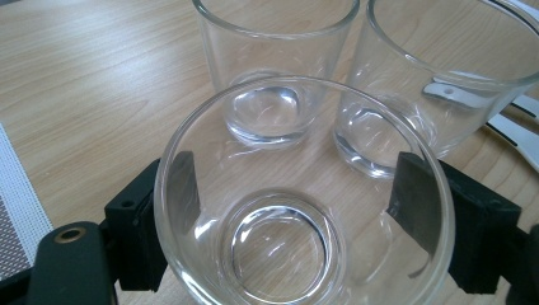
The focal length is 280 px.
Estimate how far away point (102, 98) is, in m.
0.192
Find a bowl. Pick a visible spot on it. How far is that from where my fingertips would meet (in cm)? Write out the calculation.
Where the fingertips would meet: at (292, 170), depth ≈ 11.4 cm
Bowl: at (300, 223), depth ≈ 14.2 cm
Ahead = object depth − fingertip depth = 14.2 − 11.4 = 2.8 cm
Right of the fingertips ≈ 0.7 cm
Down from the fingertips ≈ 2.9 cm
Total distance = √(ahead² + right² + down²) = √(2.8² + 0.7² + 2.9²) = 4.1 cm
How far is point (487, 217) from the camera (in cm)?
6.2
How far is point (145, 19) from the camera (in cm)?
24.6
